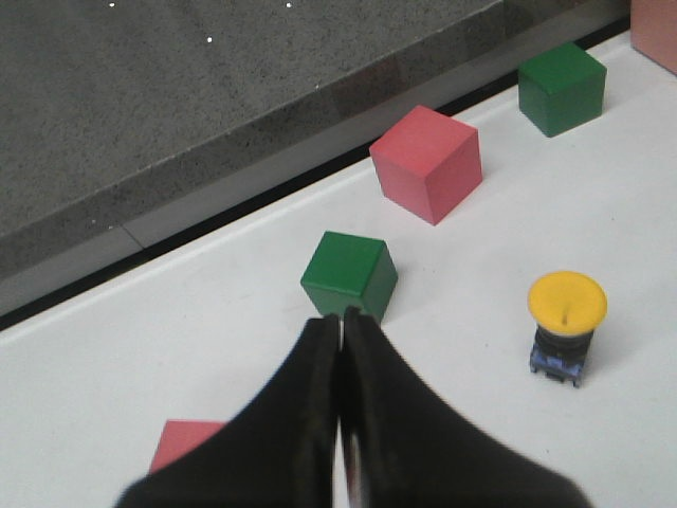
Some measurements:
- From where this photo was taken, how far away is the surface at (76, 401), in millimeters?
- 417 mm
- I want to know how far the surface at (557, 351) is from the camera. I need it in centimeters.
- 29.3 cm
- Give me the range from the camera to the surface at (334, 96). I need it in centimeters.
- 42.8 cm
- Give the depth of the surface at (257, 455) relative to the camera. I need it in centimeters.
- 6.5 cm
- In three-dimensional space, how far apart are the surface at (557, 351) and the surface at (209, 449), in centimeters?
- 26.9 cm
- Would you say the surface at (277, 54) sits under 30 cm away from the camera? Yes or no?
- no
